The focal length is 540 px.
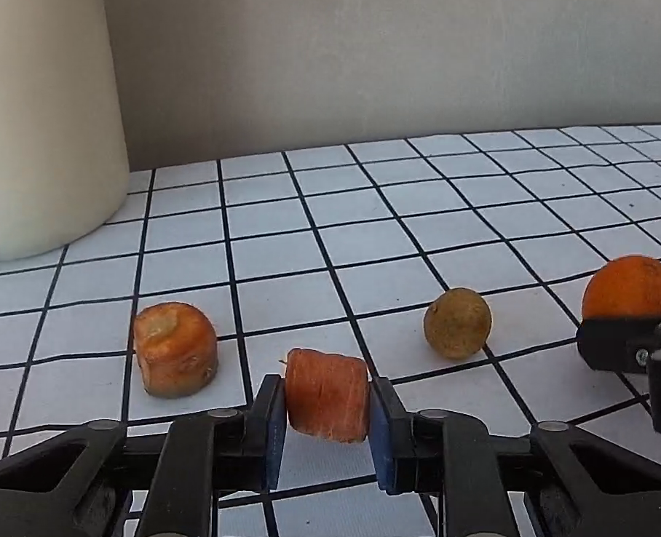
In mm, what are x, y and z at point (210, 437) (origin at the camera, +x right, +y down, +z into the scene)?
(-21, 30, 91)

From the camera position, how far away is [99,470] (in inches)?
3.05

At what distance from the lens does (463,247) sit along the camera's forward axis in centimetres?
28.3

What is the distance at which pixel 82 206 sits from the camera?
292 millimetres

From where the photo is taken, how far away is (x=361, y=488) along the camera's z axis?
164 mm

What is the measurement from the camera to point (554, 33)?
1.412ft

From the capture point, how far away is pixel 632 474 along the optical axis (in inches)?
2.98

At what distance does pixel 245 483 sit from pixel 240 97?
35.9 centimetres

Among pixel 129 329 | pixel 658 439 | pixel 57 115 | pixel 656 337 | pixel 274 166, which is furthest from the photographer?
pixel 274 166

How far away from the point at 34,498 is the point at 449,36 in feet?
1.443

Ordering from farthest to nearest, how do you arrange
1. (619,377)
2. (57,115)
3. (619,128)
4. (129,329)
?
(619,128) > (57,115) > (129,329) > (619,377)

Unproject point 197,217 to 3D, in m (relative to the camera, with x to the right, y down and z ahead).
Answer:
(-0.080, -0.030, 0.320)

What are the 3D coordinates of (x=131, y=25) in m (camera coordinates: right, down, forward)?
(-0.148, -0.180, 0.359)

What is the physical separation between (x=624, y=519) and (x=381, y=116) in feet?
1.350

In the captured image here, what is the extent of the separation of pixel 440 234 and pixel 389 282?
0.180ft

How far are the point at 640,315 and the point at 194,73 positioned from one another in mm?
352

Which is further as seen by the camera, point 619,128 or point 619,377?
point 619,128

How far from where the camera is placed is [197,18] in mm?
368

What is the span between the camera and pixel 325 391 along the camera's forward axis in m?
0.142

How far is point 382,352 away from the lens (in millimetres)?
219

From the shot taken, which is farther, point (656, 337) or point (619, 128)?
point (619, 128)

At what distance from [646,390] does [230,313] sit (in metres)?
0.182

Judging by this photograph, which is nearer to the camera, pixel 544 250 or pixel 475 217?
pixel 544 250
